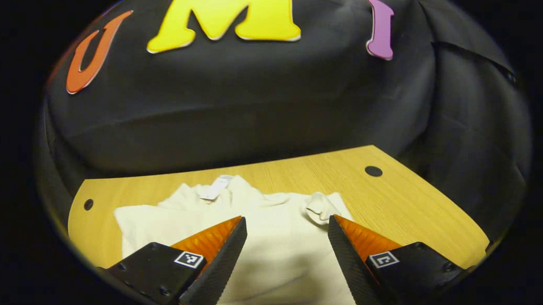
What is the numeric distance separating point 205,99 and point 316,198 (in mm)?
336

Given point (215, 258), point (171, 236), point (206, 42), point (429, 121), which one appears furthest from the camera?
point (429, 121)

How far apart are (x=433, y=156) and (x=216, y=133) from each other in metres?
0.870

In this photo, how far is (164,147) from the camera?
378 mm

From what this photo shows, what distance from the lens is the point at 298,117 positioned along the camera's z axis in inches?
17.00

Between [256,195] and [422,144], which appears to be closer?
[256,195]

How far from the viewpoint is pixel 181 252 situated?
2.75 inches

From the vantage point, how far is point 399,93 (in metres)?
0.472

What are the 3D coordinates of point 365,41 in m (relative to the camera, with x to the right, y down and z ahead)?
(0.267, -0.385, 0.335)

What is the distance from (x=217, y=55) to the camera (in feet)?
0.983

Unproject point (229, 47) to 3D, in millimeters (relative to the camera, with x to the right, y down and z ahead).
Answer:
(-103, -263, 295)

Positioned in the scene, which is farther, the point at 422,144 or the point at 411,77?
the point at 422,144

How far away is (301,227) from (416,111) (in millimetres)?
731

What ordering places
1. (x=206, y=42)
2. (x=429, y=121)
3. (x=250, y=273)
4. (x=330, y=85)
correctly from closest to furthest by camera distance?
(x=250, y=273), (x=206, y=42), (x=330, y=85), (x=429, y=121)

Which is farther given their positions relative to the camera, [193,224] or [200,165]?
[200,165]

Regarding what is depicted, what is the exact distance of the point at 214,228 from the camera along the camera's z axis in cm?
11.6

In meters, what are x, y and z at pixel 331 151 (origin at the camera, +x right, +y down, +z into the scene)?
(0.199, -0.005, 0.528)

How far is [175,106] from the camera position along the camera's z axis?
1.096ft

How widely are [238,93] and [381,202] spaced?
42.2cm

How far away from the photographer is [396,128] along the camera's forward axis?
0.542 metres

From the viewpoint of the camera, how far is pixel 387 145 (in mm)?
578

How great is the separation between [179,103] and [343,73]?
438 millimetres

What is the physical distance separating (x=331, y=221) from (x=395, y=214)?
0.234 meters
